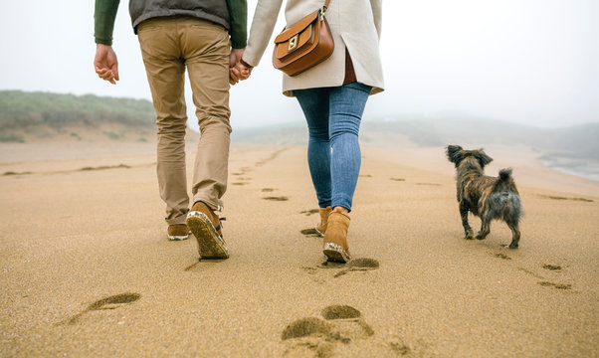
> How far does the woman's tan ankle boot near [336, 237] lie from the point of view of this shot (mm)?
The camera is 1639 mm from the woman's tan ankle boot near [336, 237].
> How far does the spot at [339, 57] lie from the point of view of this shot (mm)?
The camera is 1770 mm from the spot at [339, 57].
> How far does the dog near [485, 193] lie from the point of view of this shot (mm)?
The camera is 2063 mm from the dog near [485, 193].
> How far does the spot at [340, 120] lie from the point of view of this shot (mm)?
The camera is 1804 mm from the spot at [340, 120].
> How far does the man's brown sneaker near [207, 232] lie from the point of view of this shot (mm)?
The camera is 1652 mm from the man's brown sneaker near [207, 232].
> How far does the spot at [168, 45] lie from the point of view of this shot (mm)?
The camera is 1794 mm from the spot at [168, 45].
